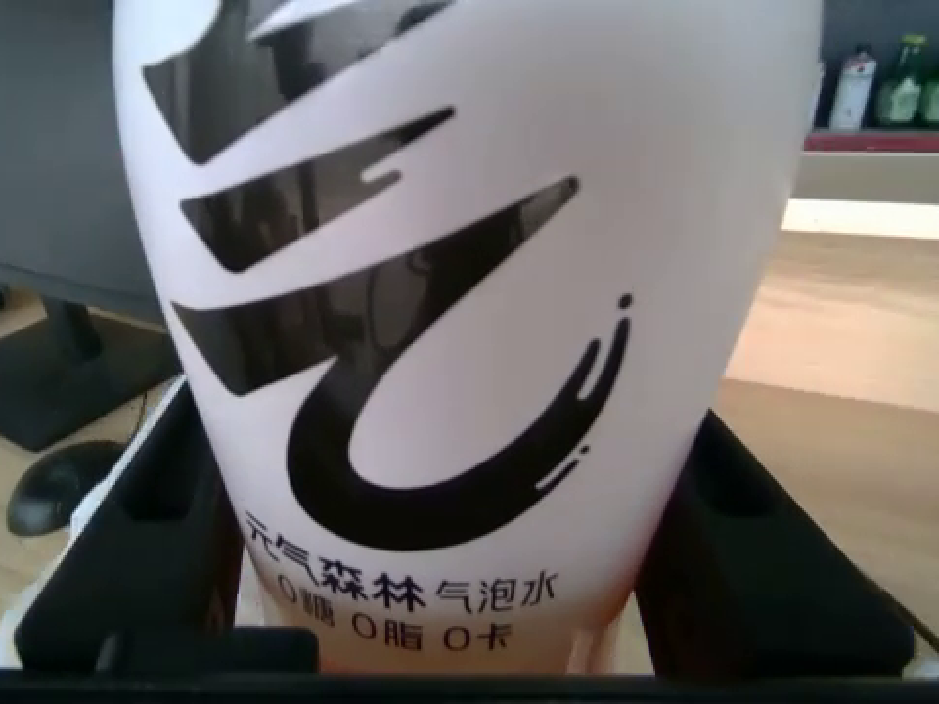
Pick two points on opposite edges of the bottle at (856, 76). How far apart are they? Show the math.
Actual size ~ 21.3 cm
Opposite edges: (843, 130), (864, 45)
Size in the image = sqrt((864 - 843)**2 + (130 - 45)**2) = 88 px
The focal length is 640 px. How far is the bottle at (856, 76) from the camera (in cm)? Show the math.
Distance = focal length * actual size / size in the image = 640 * 21.3 / 88 = 154.9 cm
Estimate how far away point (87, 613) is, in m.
0.067
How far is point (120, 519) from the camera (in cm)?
7.8
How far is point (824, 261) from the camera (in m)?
0.449
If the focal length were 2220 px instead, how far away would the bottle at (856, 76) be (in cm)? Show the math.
Distance = focal length * actual size / size in the image = 2220 * 21.3 / 88 = 537.3 cm
